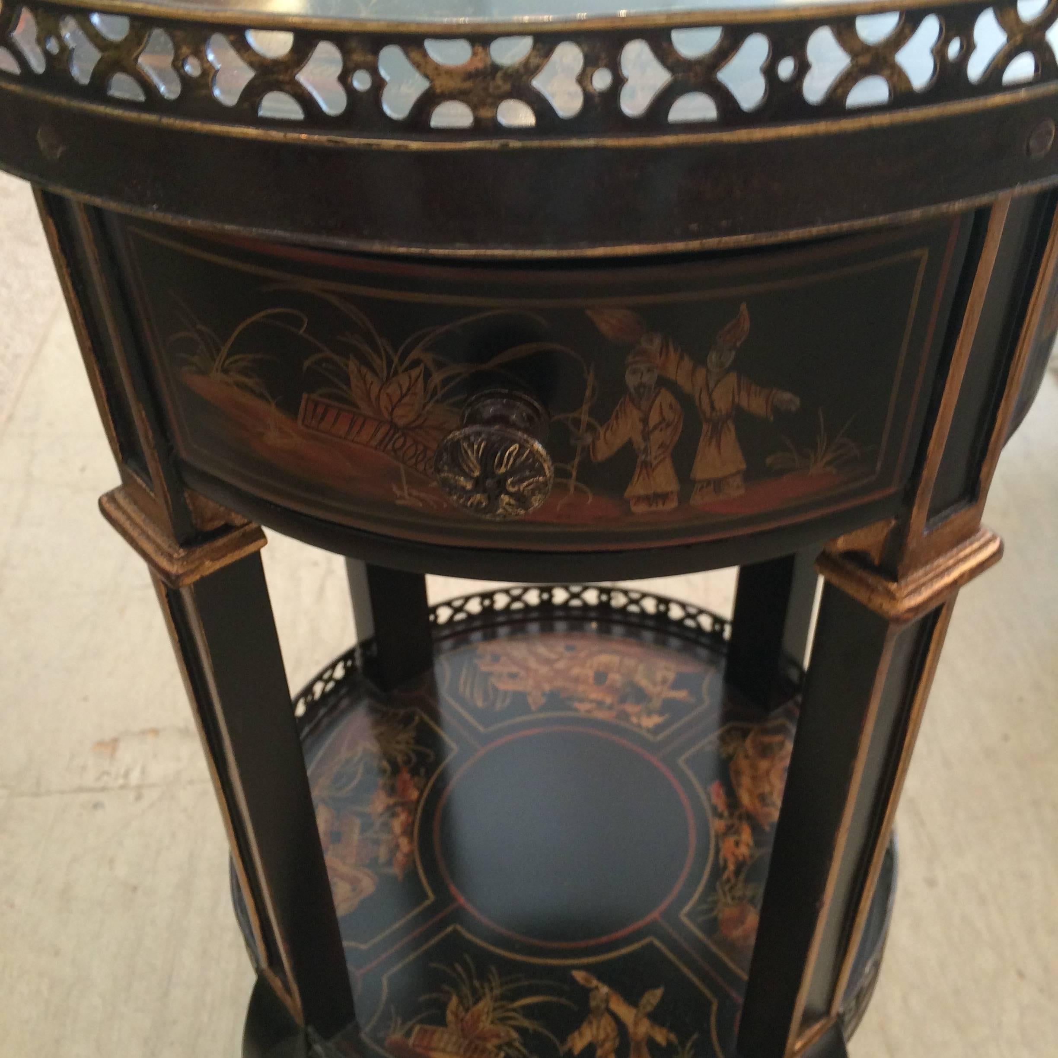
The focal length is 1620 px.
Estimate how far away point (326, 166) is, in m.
0.509
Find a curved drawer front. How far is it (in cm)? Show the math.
Location: (574, 344)
Opposite edges: (154, 369), (929, 388)
Span in pixels = sqrt((929 - 154)^2 + (388 - 369)^2) = 775 px
Real span ≈ 27.8 cm
Distance = focal length * real span / span in pixels = 1620 * 27.8 / 775 = 58.1 cm
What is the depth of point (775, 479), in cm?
60.5
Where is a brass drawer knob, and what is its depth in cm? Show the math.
Location: (496, 457)
Opposite edges: (482, 517), (512, 393)
Span in pixels = sqrt((512 - 482)^2 + (517 - 393)^2) = 128 px
Real span ≈ 4.5 cm
Distance = focal length * real span / span in pixels = 1620 * 4.5 / 128 = 57.0 cm
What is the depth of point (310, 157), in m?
0.509
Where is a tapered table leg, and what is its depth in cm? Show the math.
Location: (253, 754)
Opposite edges: (122, 488), (329, 1034)
Span in pixels = sqrt((329 - 122)^2 + (1034 - 488)^2) = 584 px
Real span ≈ 27.6 cm
Distance = focal length * real span / span in pixels = 1620 * 27.6 / 584 = 76.6 cm
